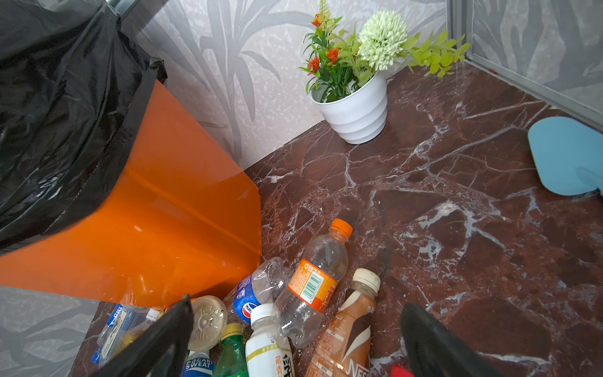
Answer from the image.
<question>From the fingertips, how far forward (along the gripper axis) is the brown Nescafe bottle seen at x=340, y=357?</question>
<answer>About 5.6 centimetres.</answer>
<question>Which is closer to the gripper's fingertips, the black bag seen at x=78, y=76 or the green bottle seen at x=233, y=364?</question>
<answer>I'd say the green bottle.</answer>
<question>How far do the fingertips need to slide left or right to match up with the yellow cap seen at x=233, y=329?</question>
<answer>8.6 centimetres to the left.</answer>
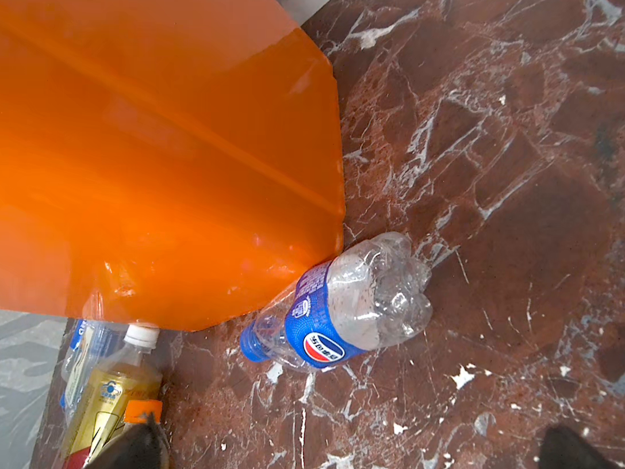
<question>From the fingertips, how far forward (along the gripper axis) is the yellow-labelled bottle seen at x=126, y=380?</question>
<answer>About 21.1 centimetres.</answer>
<question>How far do the fingertips need to slide left or right to match up with the yellow-labelled bottle seen at x=126, y=380?</question>
<answer>20.8 centimetres to the left.</answer>
